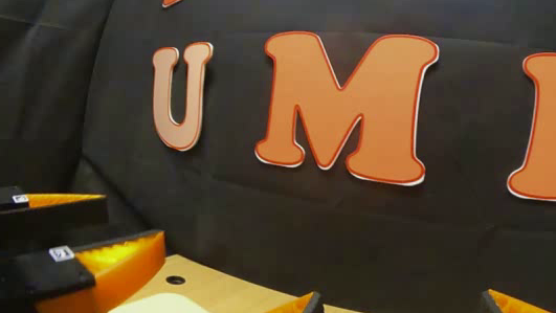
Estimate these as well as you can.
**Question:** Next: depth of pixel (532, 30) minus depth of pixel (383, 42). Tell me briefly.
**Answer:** About -0.134 metres.

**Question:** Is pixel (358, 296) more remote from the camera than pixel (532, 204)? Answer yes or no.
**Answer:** Yes.

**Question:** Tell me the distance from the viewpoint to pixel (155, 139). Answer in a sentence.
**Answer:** I'd estimate 0.874 metres.

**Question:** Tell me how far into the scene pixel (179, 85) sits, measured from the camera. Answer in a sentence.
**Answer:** The camera is 0.816 metres from pixel (179, 85).

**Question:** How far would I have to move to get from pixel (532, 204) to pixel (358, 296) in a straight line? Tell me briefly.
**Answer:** Roughly 0.402 metres in a straight line.

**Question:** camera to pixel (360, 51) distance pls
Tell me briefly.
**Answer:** Estimated at 0.558 metres.

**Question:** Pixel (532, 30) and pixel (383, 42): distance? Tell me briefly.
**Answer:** About 0.249 metres apart.

